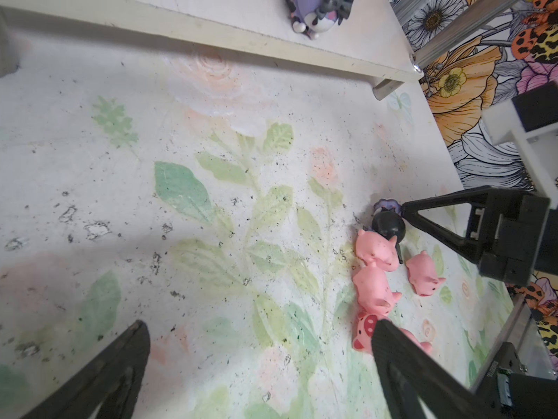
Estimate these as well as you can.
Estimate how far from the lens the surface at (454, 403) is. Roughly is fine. The depth is 64 mm.
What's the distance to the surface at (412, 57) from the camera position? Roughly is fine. The camera is 358 mm from the surface at (412, 57).
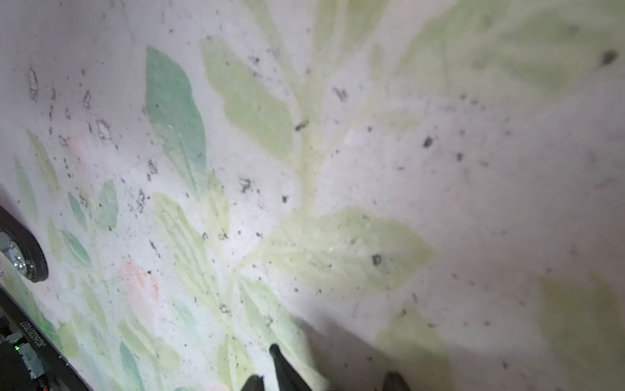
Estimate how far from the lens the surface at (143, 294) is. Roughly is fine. The depth is 167 mm.
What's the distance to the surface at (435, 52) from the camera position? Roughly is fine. The camera is 67 mm from the surface at (435, 52).
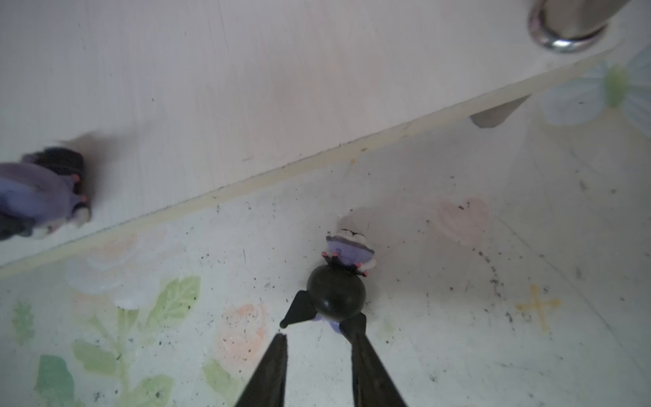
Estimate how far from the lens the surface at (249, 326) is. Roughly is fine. The depth is 168 mm.
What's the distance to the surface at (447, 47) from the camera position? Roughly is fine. The camera is 111 mm from the surface at (447, 47).
